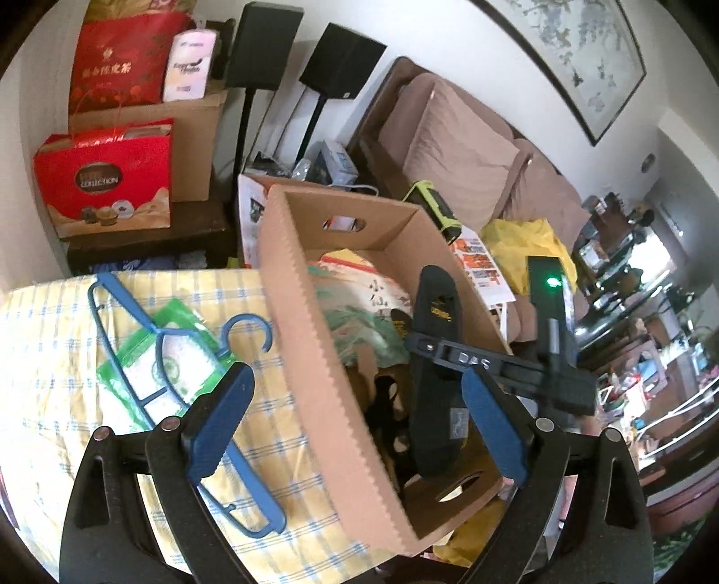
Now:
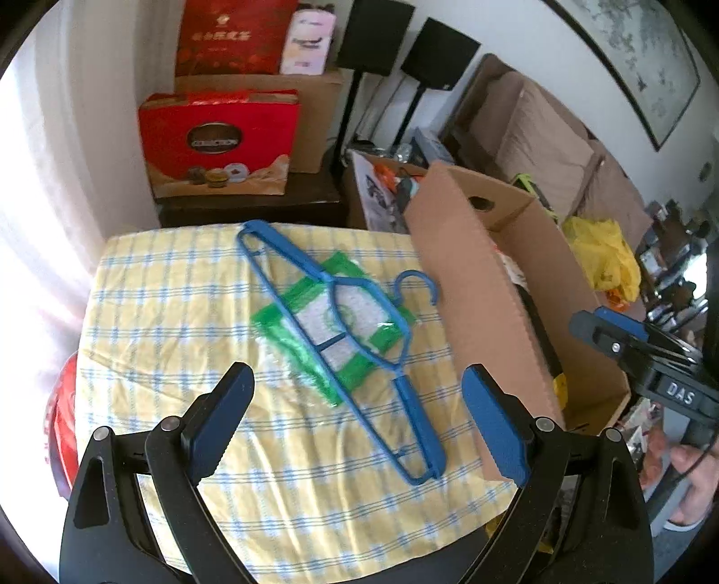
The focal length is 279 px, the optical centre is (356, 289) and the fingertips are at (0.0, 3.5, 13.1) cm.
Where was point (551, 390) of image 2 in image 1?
[370, 454]
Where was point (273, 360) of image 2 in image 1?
[114, 412]
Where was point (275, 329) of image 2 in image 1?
[113, 382]
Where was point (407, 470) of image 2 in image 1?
[243, 523]
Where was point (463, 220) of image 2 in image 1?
[284, 256]
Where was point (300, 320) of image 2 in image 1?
[129, 374]
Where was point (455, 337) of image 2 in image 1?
[295, 384]
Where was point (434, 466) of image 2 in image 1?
[270, 522]
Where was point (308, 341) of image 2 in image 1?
[134, 395]
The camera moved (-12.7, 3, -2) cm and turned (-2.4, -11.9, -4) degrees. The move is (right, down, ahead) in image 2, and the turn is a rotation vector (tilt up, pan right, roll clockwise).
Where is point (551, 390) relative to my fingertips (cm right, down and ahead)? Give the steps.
Match in image 1: (370, 454)
Lens distortion: too large to triangulate
Depth ≈ 18.3 cm
Right of the camera ≈ 16.6 cm
Down from the camera ≈ 8.6 cm
From the fingertips = (right, down, depth) − fingertips = (16.6, 8.6, 18.3) − (0.0, 3.5, 13.1) = (16.6, 5.1, 5.2) cm
If I closed now, would that point be between the fingertips? no
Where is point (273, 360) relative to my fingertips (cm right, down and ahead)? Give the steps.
Match in image 1: (114, 412)
Lens distortion: too large to triangulate
Depth ≈ 24.5 cm
Right of the camera ≈ -7.7 cm
Down from the camera ≈ 6.6 cm
From the fingertips = (right, down, depth) − fingertips = (-7.7, 6.6, 24.5) − (0.0, 3.5, 13.1) = (-7.7, 3.1, 11.4) cm
If I closed now, would that point be between the fingertips? no
